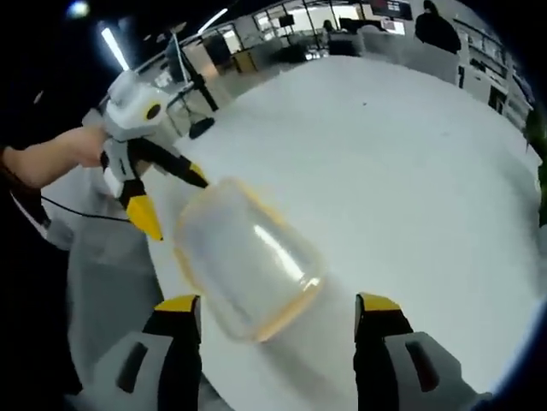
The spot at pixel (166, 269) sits twenty-seven centimetres from the camera.
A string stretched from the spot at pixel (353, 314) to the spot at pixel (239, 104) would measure sixty-eight centimetres.
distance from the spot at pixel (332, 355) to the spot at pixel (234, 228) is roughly twenty-two centimetres
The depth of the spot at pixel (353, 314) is sixteen centimetres.
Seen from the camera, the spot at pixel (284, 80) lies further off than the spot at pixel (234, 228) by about thirty-three centimetres.
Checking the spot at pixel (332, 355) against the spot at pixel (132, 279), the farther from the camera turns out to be the spot at pixel (132, 279).
